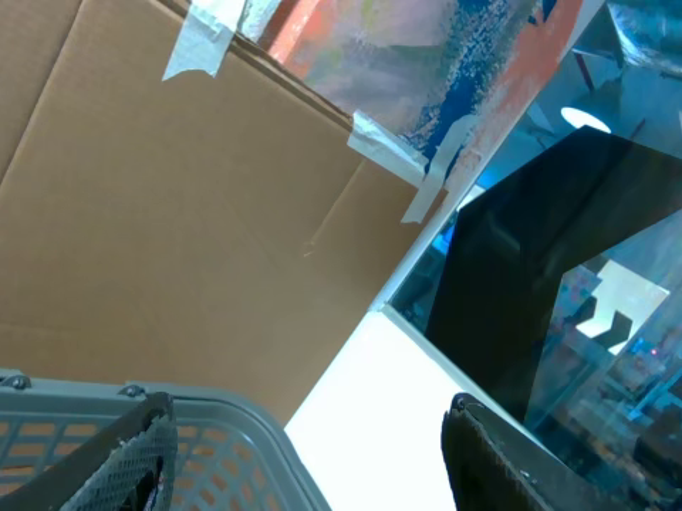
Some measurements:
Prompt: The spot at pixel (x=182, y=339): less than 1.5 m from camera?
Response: yes

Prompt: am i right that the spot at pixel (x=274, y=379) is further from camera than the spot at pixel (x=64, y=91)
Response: yes

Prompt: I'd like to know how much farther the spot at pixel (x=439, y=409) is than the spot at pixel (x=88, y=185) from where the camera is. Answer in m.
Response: Around 0.306 m, I think.

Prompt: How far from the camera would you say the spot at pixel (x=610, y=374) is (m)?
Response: Close to 0.631 m.

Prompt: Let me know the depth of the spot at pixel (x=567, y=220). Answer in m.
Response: Around 0.722 m.

